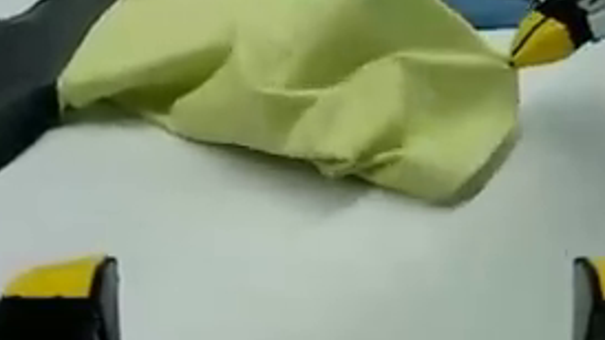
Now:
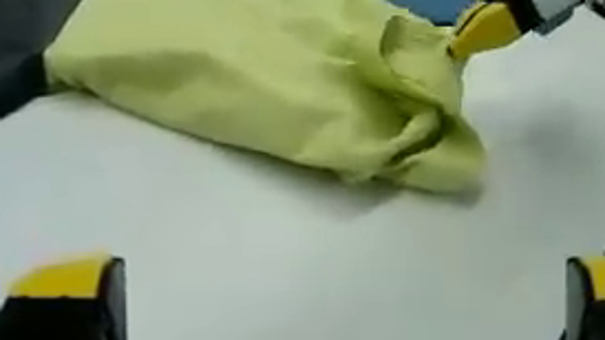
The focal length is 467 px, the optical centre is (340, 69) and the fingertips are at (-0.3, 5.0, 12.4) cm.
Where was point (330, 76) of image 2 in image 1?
[351, 85]
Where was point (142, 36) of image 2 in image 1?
[158, 57]
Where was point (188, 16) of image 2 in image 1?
[204, 34]
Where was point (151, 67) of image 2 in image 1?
[168, 87]
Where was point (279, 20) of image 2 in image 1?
[296, 33]
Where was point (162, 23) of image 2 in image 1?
[178, 42]
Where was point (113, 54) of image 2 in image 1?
[129, 76]
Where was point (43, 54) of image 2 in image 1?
[55, 83]
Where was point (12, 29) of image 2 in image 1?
[22, 61]
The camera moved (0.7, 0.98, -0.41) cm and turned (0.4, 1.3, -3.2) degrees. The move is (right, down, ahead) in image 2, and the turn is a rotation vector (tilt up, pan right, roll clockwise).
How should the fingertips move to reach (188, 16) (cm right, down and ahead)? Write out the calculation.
Same point in image 1: (204, 34)
Lens distortion: small
Corrected for the turn = (204, 34) rotated by (-0.4, -1.3, 3.2) degrees = (195, 29)
Parallax in y = 29 - 16 = 13 px
Pixels from centre = 29 - 69 = -40 px
Depth = (focal length * move down - pixels from centre * move ahead) / parallax = (467 * 0.98 - (-40) * (-0.41)) / 13 = (457.66 - 16.4) / 13 = 441.26 / 13 = 33.9 cm
Right of the camera: about -11.5 cm
Down from the camera: about -4.0 cm
Offset = (right, down, depth) - fingertips = (-11.5, -4.0, 33.9) - (-0.3, 5.0, 12.4) = (-11.2, -9.0, 21.5) cm
Between the fingers? no
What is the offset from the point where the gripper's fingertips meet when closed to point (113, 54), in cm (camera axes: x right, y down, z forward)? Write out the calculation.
Same point in image 1: (129, 76)
Lens distortion: too large to triangulate
Depth: about 24.4 cm
Right of the camera: about -13.0 cm
Down from the camera: about -0.9 cm
Offset = (right, down, depth) - fingertips = (-13.0, -0.9, 24.4) - (-0.3, 5.0, 12.4) = (-12.7, -5.9, 12.0) cm
Between the fingers? no
